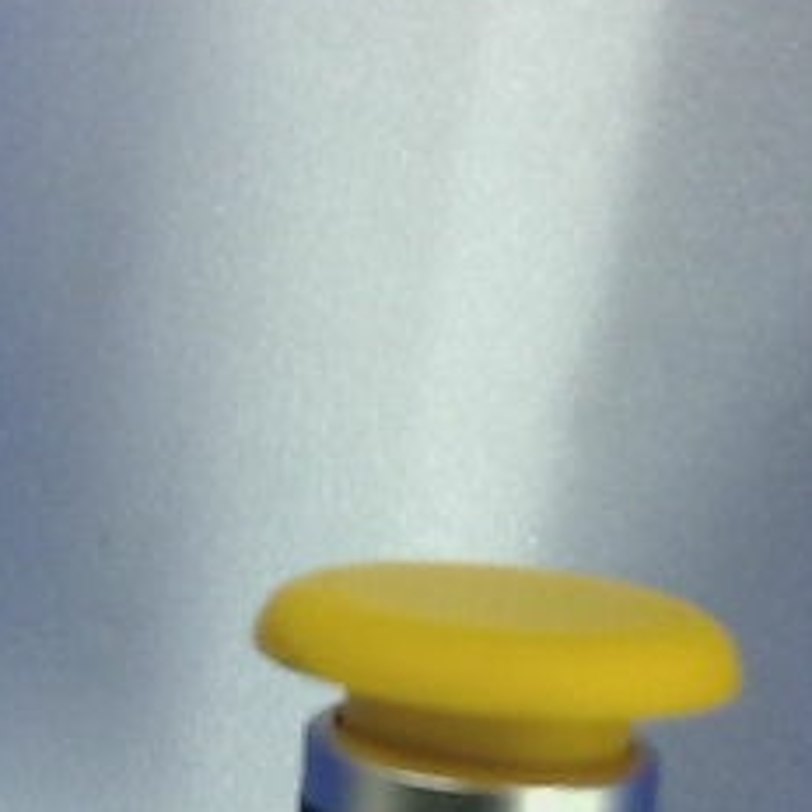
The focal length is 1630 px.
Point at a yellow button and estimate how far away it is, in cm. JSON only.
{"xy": [470, 663], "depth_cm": 13.4}
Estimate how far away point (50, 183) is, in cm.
22.9
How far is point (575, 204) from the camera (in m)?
0.225
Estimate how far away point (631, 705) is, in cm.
13.4
